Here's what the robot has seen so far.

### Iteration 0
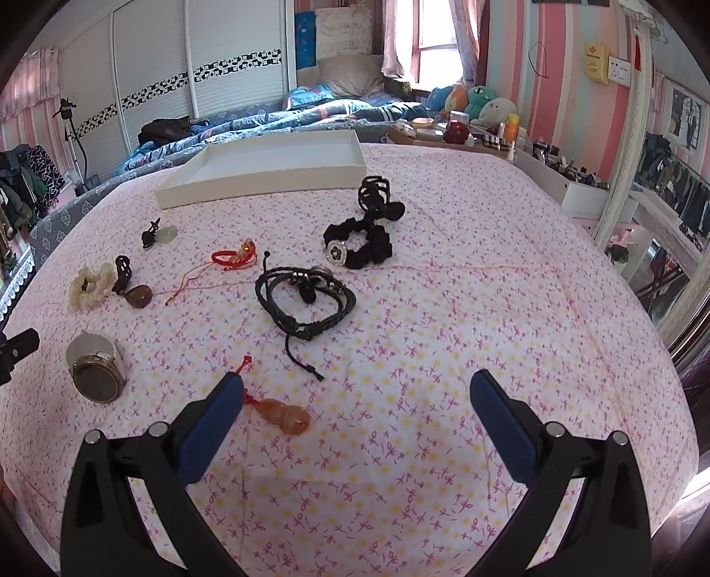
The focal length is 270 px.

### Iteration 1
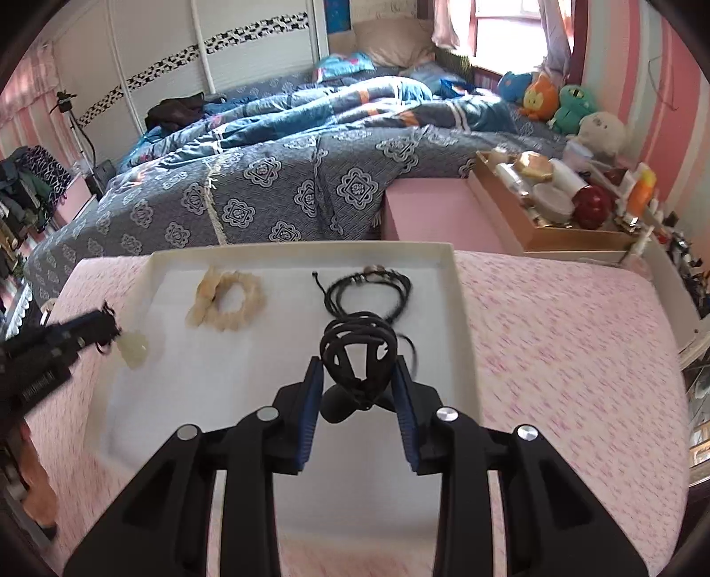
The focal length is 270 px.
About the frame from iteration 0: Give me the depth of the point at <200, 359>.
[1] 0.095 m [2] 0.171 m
[2] 0.171 m
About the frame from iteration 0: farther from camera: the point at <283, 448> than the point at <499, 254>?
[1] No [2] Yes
[1] No
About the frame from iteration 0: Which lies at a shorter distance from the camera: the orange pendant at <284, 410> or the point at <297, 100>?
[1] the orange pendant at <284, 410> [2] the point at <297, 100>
[1] the orange pendant at <284, 410>
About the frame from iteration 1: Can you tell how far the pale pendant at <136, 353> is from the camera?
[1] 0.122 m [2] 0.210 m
[2] 0.210 m
